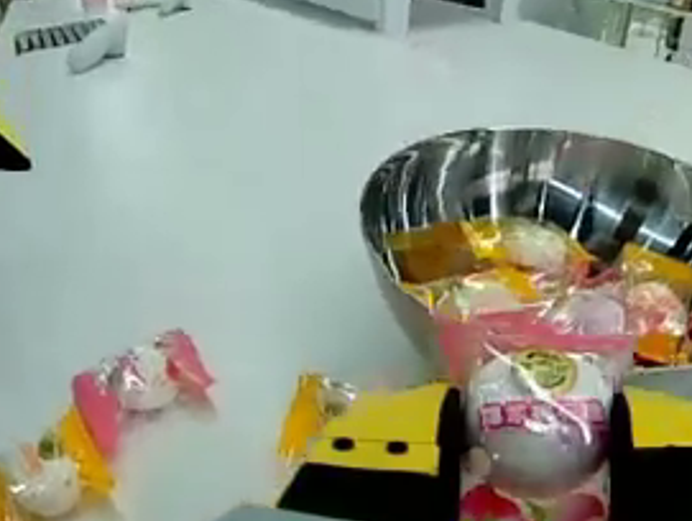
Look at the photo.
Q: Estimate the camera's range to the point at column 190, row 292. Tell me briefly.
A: Maybe 32.1 centimeters.
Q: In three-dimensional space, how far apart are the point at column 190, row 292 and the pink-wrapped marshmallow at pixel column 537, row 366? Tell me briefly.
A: Estimated: 24.9 centimeters.
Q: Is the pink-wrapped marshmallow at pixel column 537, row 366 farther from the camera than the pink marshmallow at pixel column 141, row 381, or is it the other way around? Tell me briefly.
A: The pink marshmallow, by depth.
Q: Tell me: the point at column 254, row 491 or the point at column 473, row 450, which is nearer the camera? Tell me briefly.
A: The point at column 473, row 450, it seems.
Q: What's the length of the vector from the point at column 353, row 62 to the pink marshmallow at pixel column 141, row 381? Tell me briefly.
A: Around 62.6 centimeters, point to point.
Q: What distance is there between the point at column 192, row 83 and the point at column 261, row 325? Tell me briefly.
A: 45.9 centimeters
